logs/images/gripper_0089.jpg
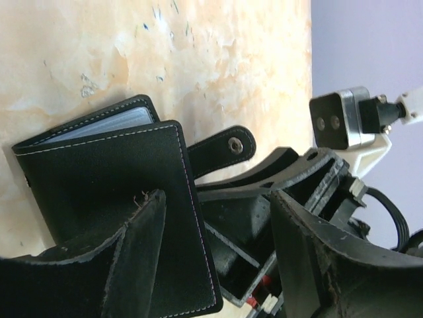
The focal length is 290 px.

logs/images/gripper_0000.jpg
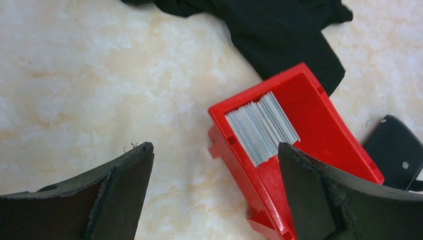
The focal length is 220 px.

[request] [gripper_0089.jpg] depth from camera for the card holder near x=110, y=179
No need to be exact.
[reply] About 14 cm
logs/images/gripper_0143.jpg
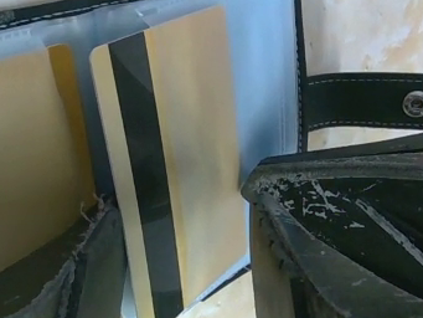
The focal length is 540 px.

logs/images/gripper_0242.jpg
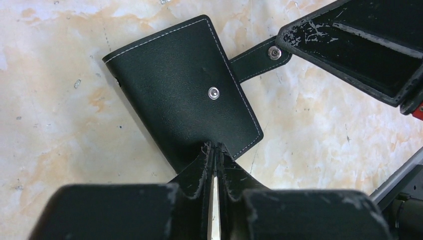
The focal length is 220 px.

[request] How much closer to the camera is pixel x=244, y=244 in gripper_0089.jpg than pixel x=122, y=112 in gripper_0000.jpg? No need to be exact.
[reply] 9 cm
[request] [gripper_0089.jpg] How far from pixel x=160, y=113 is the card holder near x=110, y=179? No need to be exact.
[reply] About 8 cm
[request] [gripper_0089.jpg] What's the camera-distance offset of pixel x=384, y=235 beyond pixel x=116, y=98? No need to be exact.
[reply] About 39 cm
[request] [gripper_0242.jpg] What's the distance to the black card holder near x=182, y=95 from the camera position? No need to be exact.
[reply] About 14 cm
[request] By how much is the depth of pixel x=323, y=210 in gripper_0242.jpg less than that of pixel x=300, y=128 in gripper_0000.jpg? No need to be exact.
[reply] 22 cm
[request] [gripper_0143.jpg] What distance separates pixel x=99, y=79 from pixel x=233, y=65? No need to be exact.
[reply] About 5 cm
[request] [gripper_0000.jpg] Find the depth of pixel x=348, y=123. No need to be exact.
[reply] About 31 cm
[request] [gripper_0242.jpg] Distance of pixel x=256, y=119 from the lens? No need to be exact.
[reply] About 17 cm
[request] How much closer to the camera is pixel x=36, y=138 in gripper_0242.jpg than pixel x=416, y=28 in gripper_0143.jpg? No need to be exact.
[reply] 13 cm
